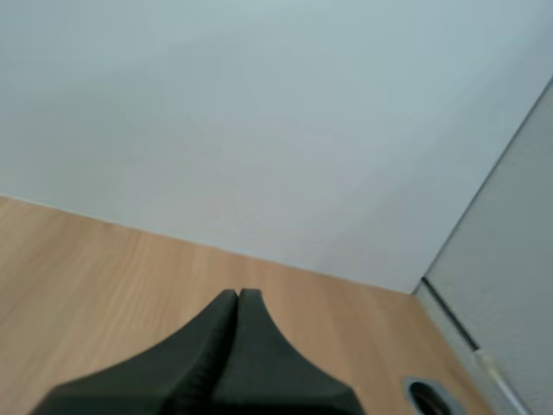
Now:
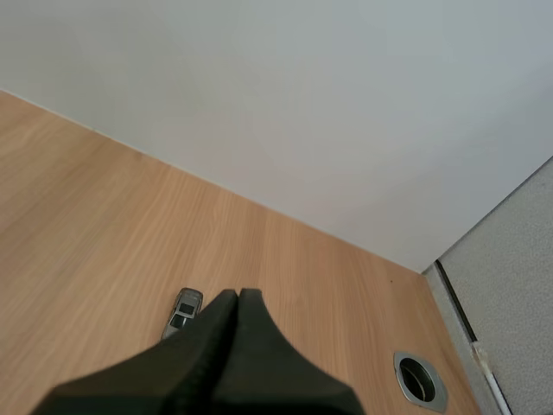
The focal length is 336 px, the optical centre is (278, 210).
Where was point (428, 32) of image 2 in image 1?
[360, 68]
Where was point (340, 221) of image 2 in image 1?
[321, 256]
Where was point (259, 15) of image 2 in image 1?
[206, 76]
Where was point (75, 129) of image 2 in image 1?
[41, 210]
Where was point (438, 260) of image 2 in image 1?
[424, 276]
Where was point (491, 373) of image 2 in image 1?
[502, 381]
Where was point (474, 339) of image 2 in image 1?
[477, 347]
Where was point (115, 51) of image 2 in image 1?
[74, 129]
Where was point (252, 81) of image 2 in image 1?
[210, 136]
